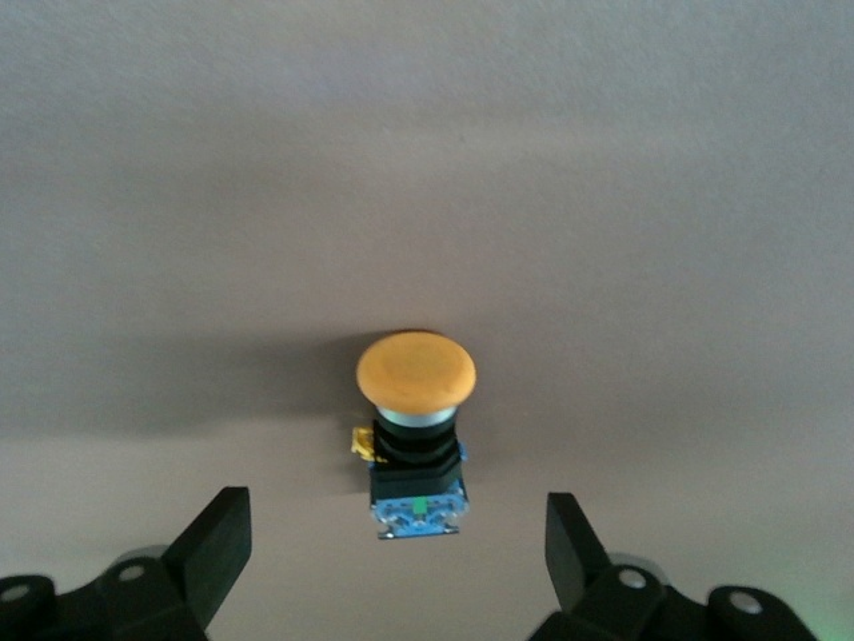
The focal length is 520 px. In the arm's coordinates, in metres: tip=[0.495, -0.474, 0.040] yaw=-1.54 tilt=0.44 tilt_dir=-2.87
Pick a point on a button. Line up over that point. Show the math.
Button: at (415, 421)
Going straight down, the gripper lands at: (394, 474)
Gap right in the picture ≈ 0.008 m
Gap up in the picture ≈ 0.027 m
Picture right, in the arm's axes = (cos(yaw), sin(yaw)) = (cos(-1.54), sin(-1.54)) = (0.031, -1.000)
Picture up, in the arm's axes = (-sin(yaw), cos(yaw)) = (1.000, 0.031)
Move = gap right × picture right + gap up × picture up = 0.008 × (0.031, -1.000) + 0.027 × (1.000, 0.031) = (0.027, -0.007) m
New position = tip + move = (0.495, -0.474) + (0.027, -0.007) = (0.522, -0.481) m
Length of the move = √(0.027² + (-0.007)²) = 0.028 m
Lined up to begin with (within 0.02 m)? 0.028 ≥ 0.02, so no
